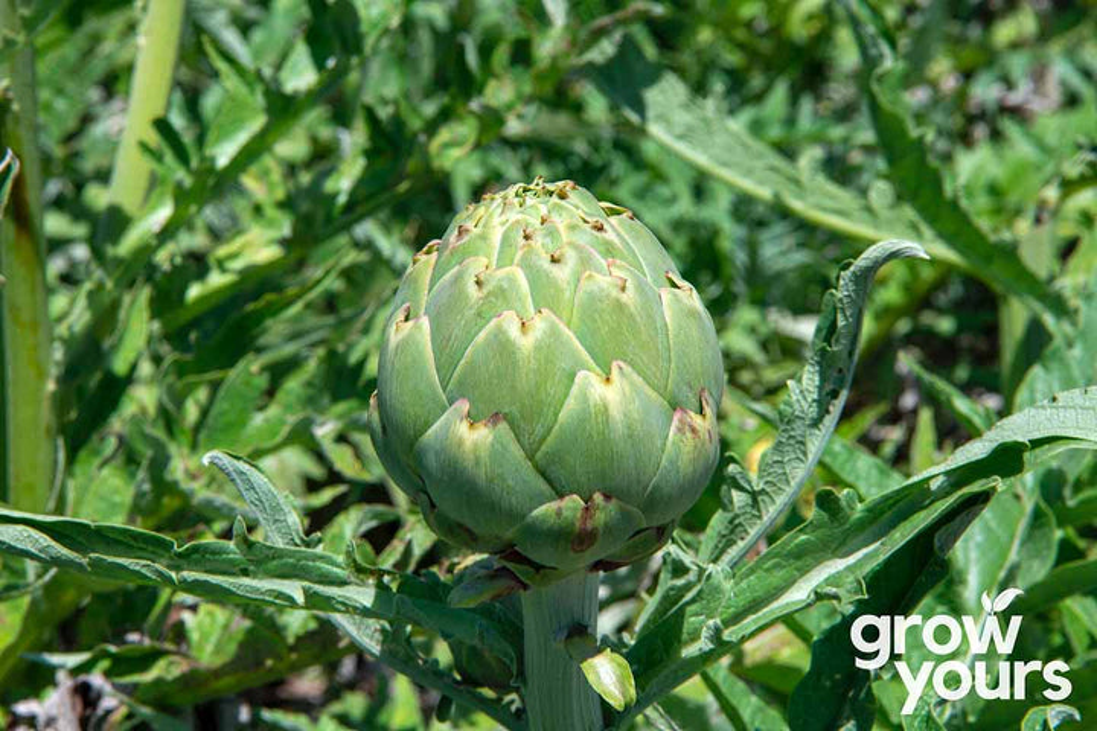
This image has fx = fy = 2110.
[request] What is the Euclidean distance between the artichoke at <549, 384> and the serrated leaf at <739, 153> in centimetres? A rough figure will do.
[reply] 39cm
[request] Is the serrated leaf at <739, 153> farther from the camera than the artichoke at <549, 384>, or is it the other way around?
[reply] the serrated leaf
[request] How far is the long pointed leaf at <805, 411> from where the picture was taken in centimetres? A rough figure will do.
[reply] 58cm
